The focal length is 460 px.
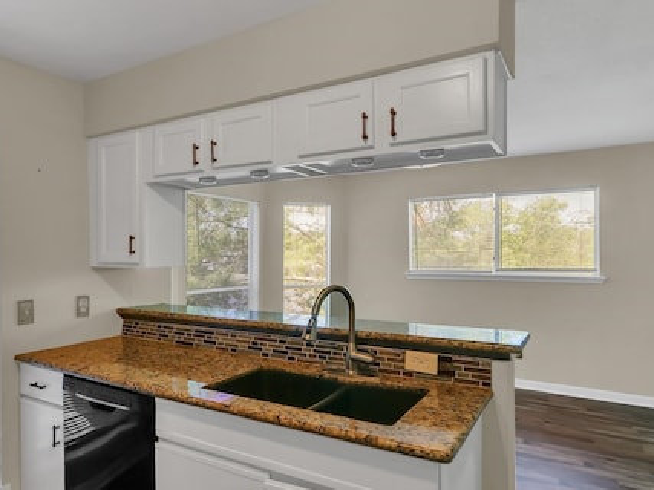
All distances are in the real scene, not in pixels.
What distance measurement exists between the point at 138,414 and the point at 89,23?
5.74ft

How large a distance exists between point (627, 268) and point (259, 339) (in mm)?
3875

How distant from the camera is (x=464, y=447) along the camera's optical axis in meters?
1.51

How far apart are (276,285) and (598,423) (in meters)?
3.10

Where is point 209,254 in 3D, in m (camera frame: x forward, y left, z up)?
(4.11, 1.08, -0.09)

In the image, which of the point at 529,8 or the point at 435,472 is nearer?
the point at 435,472

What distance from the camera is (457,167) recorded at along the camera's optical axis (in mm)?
5193

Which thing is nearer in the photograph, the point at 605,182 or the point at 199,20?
the point at 199,20

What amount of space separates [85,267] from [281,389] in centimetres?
146

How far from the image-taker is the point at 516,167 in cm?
499

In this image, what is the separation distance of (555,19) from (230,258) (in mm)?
3146

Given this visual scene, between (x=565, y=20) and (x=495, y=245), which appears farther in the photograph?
(x=495, y=245)

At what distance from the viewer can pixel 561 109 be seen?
348 cm

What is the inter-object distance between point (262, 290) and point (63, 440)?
2854 millimetres

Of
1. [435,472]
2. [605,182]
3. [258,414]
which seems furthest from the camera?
[605,182]

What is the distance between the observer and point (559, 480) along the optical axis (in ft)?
9.92

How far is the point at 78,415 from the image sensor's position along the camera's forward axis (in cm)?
199

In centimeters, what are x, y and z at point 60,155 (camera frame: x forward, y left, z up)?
(257, 155, 52)

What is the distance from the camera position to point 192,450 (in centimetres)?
168

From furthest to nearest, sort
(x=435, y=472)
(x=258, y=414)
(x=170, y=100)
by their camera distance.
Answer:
(x=170, y=100) → (x=258, y=414) → (x=435, y=472)

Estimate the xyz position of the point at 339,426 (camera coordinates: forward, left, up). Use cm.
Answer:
(140, -3, -56)

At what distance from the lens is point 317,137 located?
2.04 meters

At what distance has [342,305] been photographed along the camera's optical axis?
193 inches
